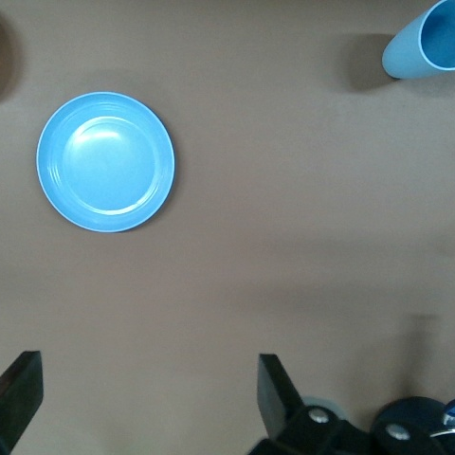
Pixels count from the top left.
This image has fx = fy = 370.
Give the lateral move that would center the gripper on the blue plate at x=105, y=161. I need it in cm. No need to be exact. Approximately 9 cm to the left.
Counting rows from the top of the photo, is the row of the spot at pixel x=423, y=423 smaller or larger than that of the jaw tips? The row number is larger for the spot at pixel x=423, y=423.
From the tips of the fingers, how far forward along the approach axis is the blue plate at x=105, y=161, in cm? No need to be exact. Still 39 cm.
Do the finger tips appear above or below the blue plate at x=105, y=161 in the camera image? In the camera image, the finger tips are below the blue plate at x=105, y=161.
